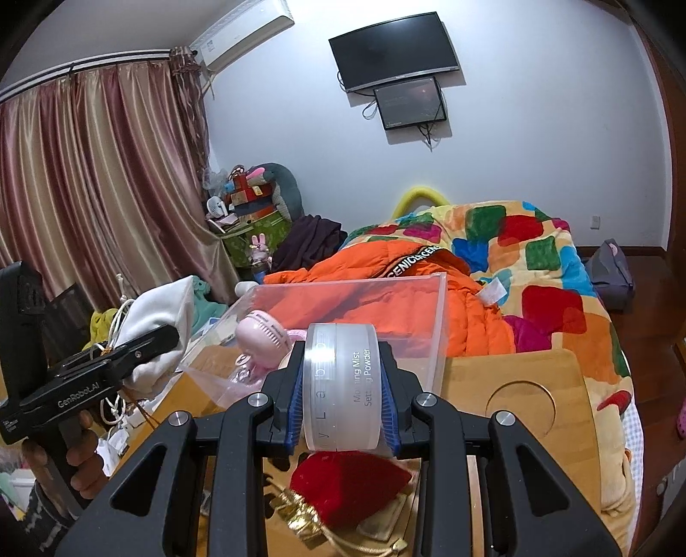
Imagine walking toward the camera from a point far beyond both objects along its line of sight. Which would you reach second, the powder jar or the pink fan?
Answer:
the powder jar
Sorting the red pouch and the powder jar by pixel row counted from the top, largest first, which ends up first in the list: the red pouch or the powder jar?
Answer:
the red pouch
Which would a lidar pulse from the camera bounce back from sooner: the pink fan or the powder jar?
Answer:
the powder jar
